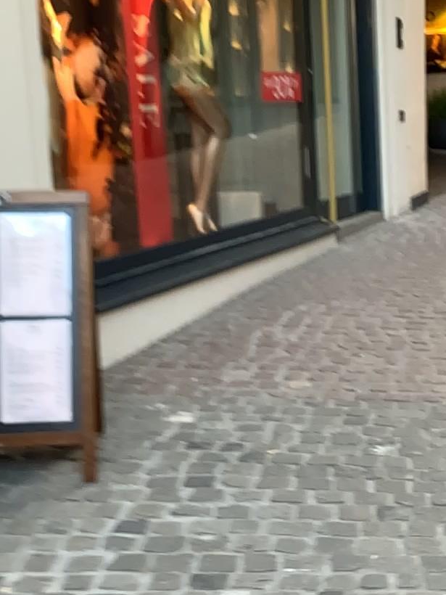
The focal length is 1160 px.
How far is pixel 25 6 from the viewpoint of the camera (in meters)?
4.09

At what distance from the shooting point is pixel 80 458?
3451 mm

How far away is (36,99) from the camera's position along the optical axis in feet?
13.6

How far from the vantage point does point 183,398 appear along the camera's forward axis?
13.7ft

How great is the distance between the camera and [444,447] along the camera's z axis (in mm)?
3565

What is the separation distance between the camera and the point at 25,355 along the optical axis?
341cm

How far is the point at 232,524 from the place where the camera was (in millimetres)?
3077
